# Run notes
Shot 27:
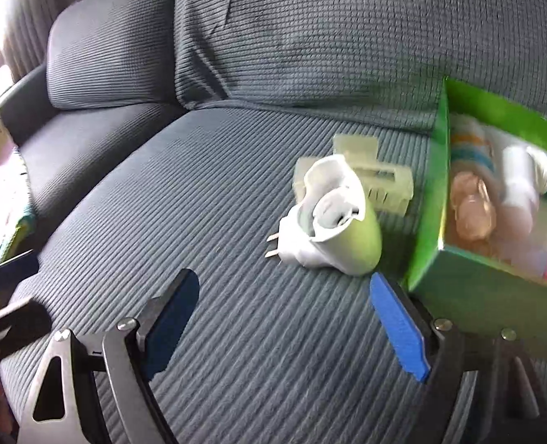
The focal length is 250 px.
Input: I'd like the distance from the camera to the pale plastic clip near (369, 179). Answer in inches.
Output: 6.1 inches
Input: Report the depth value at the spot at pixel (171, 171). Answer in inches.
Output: 9.9 inches
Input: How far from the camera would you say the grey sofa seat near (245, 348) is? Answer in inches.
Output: 5.0 inches
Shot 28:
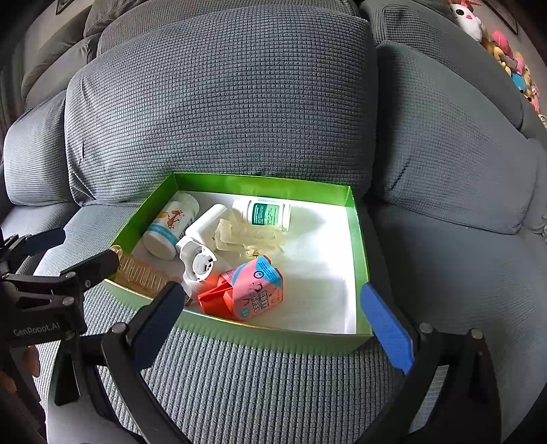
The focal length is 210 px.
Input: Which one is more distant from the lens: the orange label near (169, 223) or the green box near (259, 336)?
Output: the orange label
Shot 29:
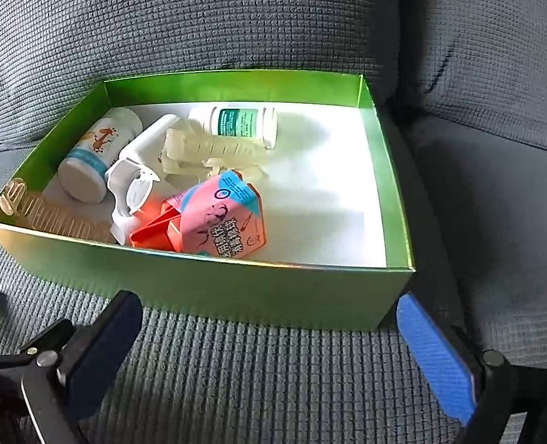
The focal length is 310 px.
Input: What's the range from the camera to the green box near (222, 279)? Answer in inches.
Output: 5.4 inches
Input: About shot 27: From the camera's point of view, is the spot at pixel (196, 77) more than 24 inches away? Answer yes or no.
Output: no
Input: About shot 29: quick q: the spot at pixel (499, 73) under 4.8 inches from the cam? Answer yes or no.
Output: no
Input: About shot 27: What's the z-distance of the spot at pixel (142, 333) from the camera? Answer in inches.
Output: 2.9 inches
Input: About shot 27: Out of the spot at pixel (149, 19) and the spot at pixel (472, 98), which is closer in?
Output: the spot at pixel (472, 98)
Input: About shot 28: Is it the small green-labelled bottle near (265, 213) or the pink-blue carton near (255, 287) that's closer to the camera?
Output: the pink-blue carton
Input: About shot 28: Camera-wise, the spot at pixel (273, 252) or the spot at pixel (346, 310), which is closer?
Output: the spot at pixel (346, 310)
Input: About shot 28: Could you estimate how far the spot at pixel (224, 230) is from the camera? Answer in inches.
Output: 9.4 inches
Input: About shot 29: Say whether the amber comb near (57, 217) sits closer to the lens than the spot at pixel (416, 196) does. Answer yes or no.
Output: yes
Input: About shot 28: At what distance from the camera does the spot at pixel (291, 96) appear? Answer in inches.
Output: 9.4 inches
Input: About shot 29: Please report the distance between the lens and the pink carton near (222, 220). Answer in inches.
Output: 6.8 inches
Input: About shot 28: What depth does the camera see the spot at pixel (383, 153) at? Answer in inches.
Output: 12.7 inches
